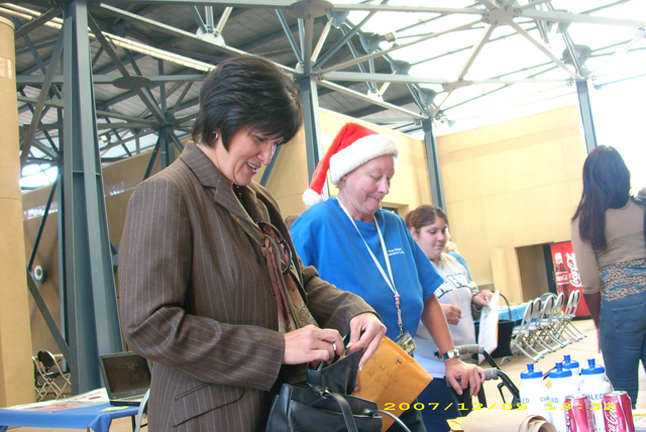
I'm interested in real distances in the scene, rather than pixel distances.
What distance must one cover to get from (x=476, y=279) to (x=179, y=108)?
31.8ft

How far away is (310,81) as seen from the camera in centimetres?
1008

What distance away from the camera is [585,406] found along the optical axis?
1.36 metres

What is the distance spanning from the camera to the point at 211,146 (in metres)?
1.23

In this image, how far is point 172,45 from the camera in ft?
39.3

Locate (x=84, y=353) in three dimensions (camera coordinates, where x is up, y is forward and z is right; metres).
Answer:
(-1.38, 5.49, -2.40)

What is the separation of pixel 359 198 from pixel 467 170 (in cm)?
1402

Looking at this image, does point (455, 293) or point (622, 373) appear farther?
point (455, 293)

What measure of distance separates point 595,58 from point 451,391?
14.1 metres

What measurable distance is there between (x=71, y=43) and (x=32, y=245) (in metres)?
10.5

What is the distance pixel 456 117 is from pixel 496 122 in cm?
122

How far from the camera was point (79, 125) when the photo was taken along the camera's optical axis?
595cm

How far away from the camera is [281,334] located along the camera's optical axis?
42.4 inches

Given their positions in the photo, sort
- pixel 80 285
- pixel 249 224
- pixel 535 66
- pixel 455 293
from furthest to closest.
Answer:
pixel 535 66, pixel 80 285, pixel 455 293, pixel 249 224

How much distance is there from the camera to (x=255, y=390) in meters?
1.08

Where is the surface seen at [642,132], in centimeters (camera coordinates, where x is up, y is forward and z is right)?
(196, 1286, 751)

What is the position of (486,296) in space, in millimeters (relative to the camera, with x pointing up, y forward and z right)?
(-469, 3199, 954)

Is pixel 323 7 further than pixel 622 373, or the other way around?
pixel 323 7

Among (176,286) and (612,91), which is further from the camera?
(612,91)

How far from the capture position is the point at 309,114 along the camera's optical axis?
32.8 ft

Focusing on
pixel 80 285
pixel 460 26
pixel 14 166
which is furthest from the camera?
pixel 460 26

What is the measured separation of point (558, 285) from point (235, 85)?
14352mm

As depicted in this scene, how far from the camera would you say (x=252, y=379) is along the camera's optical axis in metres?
1.04
